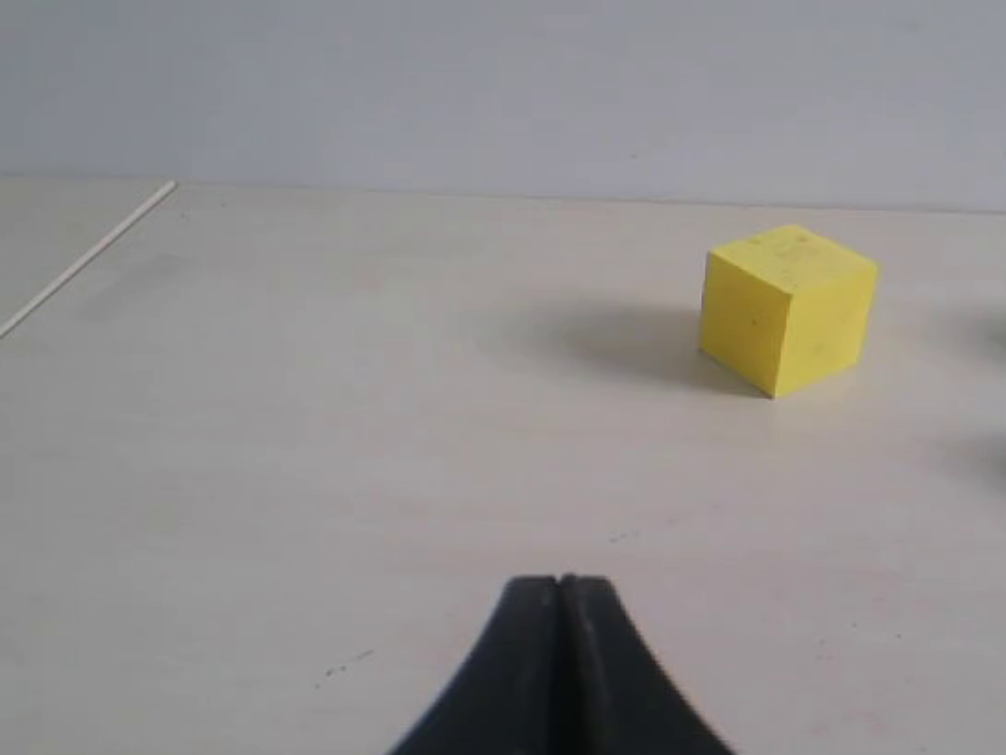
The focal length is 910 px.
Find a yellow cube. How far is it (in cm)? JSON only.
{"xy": [789, 307], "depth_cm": 42.6}
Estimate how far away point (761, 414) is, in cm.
44.6
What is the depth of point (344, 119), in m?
0.65
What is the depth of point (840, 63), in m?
0.59
